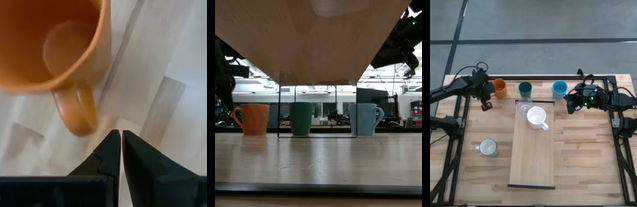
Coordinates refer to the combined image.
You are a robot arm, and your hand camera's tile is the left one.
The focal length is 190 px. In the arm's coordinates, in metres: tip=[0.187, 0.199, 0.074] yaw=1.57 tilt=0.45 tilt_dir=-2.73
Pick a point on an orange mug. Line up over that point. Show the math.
Orange mug: at (28, 46)
Going straight down, the gripper lands at: (130, 128)
Error right in the image ~ -0.086 m
Error up in the image ~ 0.075 m
Image right, in the arm's axes = (cos(yaw), sin(yaw)) = (cos(1.57), sin(1.57)) = (0.001, 1.000)
Image up, in the arm's axes = (-sin(yaw), cos(yaw)) = (-1.000, 0.001)
Move = error right * image right + error up * image up = -0.086 * (0.001, 1.000) + 0.075 * (-1.000, 0.001) = (-0.075, -0.086) m
New position = tip + move = (0.187, 0.199) + (-0.075, -0.086) = (0.112, 0.113) m
Distance to move = sqrt((-0.075)**2 + (-0.086)**2) = 0.114 m
Lined up to begin with (within 0.02 m)? 0.114 >= 0.02, so no
